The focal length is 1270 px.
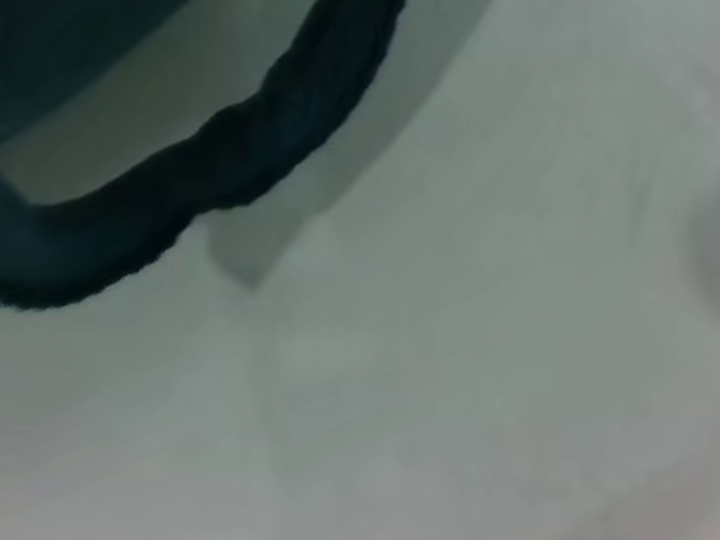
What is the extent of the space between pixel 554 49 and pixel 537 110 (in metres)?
0.010

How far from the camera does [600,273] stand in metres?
0.205

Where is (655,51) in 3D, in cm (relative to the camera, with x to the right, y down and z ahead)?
(4.6, -3.4, 20.2)

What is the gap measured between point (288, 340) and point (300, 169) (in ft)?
0.095

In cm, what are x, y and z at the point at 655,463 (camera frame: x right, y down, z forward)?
(4.6, 3.0, 20.4)

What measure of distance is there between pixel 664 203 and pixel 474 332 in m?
0.036

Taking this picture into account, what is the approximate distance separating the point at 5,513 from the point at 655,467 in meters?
0.112

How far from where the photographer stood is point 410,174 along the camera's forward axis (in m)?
0.210

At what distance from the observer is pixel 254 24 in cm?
21.7

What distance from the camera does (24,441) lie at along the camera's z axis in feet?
0.742

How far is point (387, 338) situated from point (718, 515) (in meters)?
0.058

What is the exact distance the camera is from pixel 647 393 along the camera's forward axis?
204mm

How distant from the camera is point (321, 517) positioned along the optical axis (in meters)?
0.214

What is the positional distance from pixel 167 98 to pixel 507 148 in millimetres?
60

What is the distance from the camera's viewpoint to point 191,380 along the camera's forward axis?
8.62 inches

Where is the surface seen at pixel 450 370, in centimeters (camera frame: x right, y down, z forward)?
(1.5, 1.6, 21.0)

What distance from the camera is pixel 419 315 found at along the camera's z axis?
211 mm

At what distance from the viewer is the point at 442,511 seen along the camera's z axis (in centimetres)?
21.0
